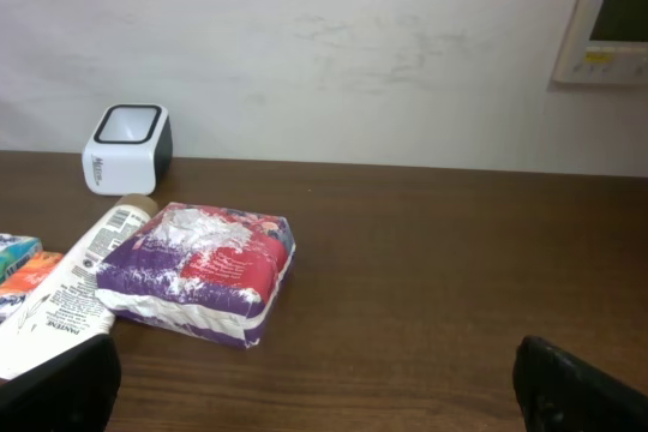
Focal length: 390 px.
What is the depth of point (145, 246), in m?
0.303
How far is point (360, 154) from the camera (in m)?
0.622
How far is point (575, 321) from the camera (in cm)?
33.9
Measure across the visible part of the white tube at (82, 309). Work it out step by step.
True size ≈ 6.4 cm
Edge pixels: (49, 276), (106, 332)
Size in pixels = √((106 - 49)² + (332 - 276)²) = 80 px
